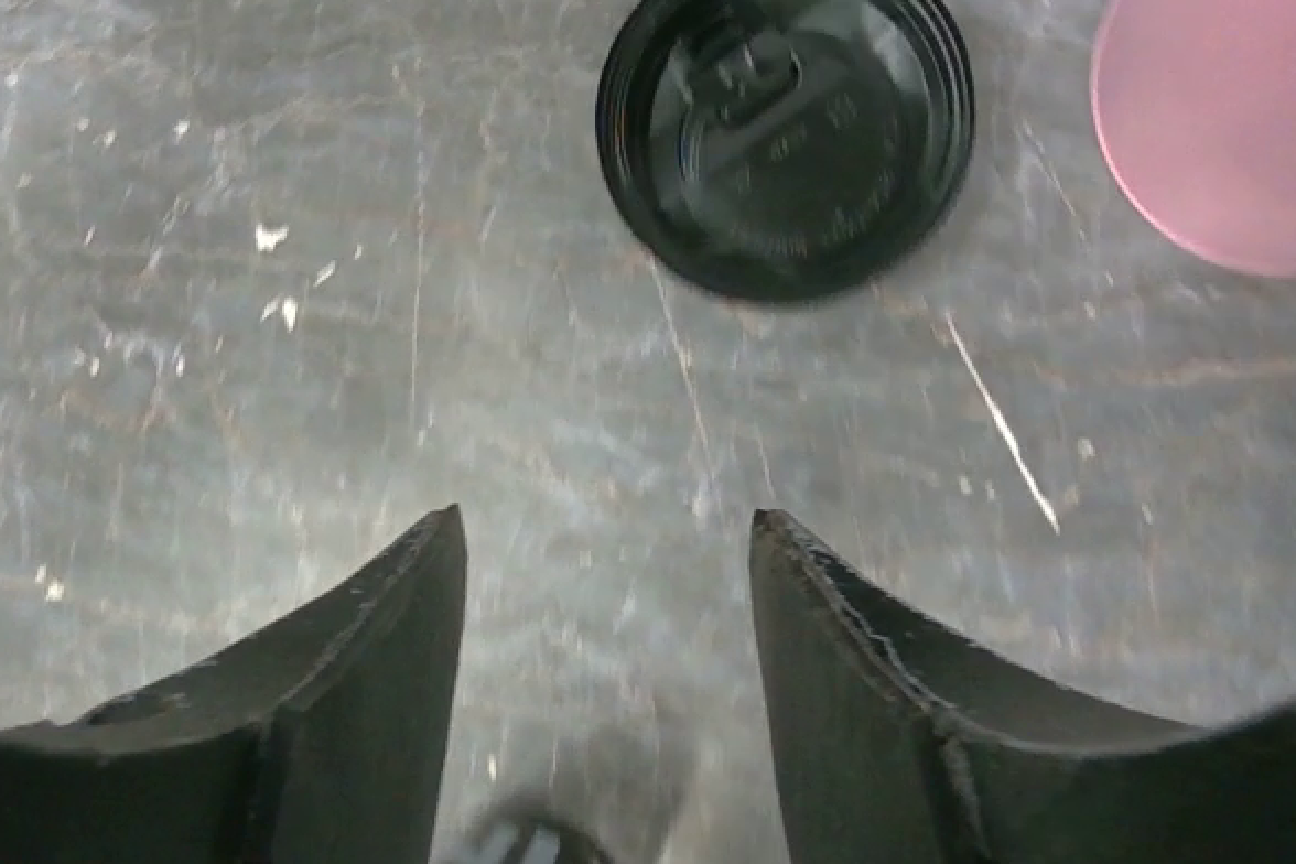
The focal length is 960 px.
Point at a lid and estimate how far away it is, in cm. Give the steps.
Location: (787, 71)
Edges: (596, 114), (973, 114)
Size in the image = 973 - 596 = 377 px
Real size ≈ 9.4 cm
Distance = focal length · real size / size in the image = 960 · 9.4 / 377 = 23.9 cm
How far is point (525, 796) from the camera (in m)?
0.302
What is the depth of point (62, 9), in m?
0.310
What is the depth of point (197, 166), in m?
0.306
